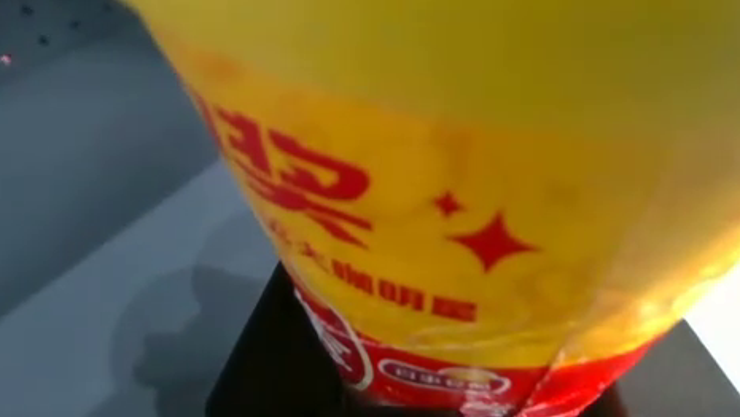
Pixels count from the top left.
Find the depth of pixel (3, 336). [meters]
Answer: Estimated at 0.242 m.
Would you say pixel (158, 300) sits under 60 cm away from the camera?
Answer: yes
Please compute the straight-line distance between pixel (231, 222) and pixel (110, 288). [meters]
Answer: They're about 0.066 m apart.
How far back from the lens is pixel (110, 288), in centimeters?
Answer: Depth: 26.2 cm.
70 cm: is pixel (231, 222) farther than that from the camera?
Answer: no
